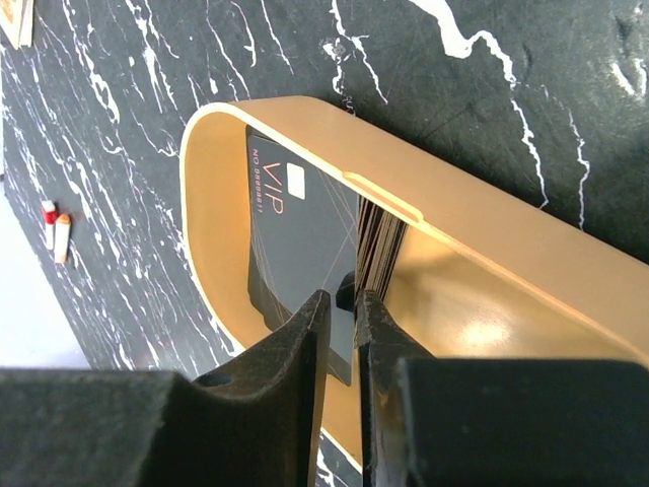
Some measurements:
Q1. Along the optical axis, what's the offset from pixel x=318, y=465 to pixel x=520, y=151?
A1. -154 millimeters

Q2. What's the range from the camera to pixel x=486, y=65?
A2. 117 millimeters

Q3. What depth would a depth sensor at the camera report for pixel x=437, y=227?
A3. 95 millimeters

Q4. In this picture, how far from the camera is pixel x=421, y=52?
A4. 131 millimeters

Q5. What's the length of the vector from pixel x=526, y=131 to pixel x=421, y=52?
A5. 41 millimeters

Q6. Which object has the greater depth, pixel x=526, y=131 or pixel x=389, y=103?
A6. pixel x=389, y=103

